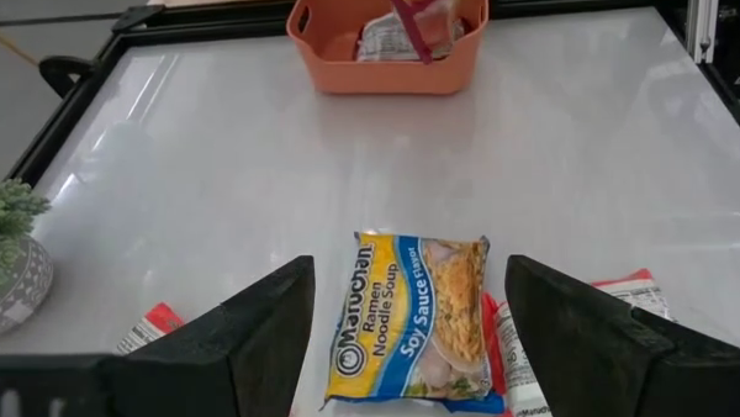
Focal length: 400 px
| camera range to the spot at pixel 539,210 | 341 mm |
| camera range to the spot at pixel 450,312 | 268 mm |
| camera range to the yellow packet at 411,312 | 274 mm |
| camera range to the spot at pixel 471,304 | 270 mm |
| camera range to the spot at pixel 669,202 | 328 mm |
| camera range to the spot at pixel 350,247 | 343 mm |
